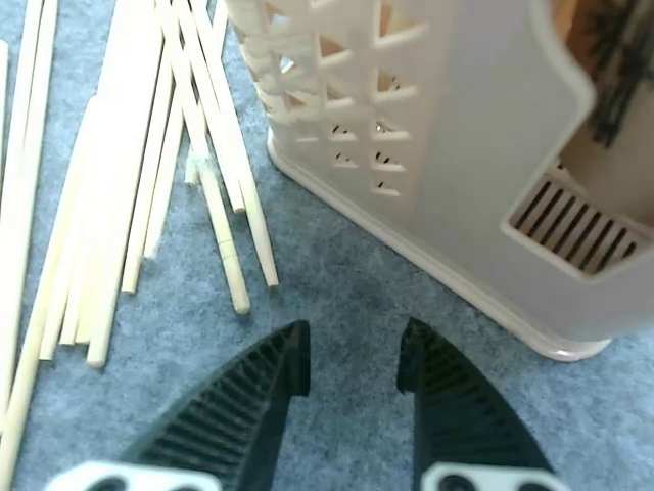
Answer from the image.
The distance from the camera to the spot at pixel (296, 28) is 10.1 cm.
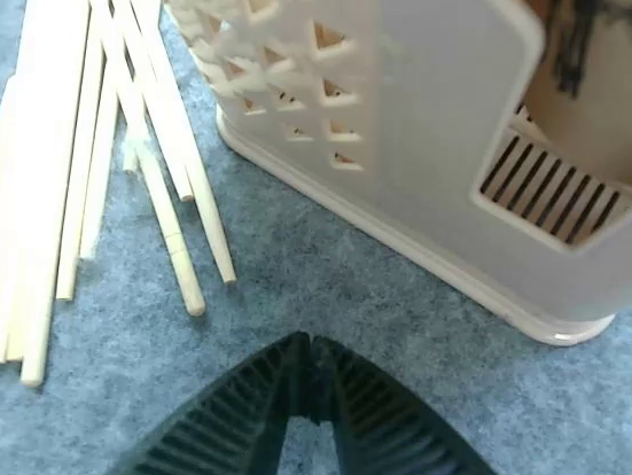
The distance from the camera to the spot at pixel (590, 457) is 14.0 cm.
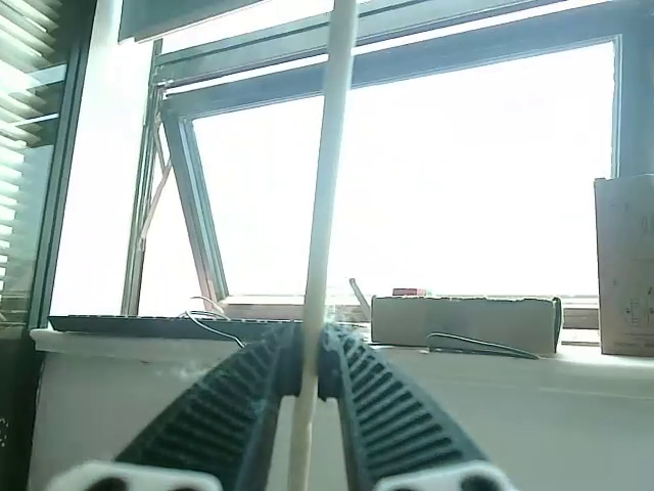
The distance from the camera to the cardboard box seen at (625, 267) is 48.2 cm.
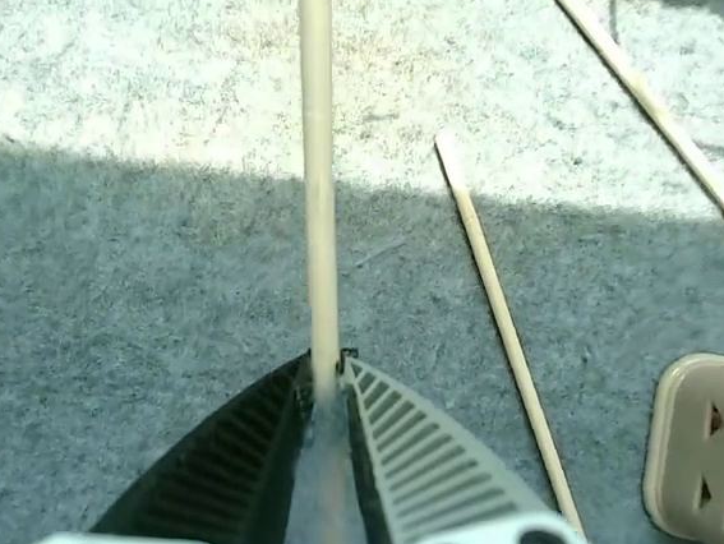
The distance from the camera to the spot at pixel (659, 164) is 24.2 cm.
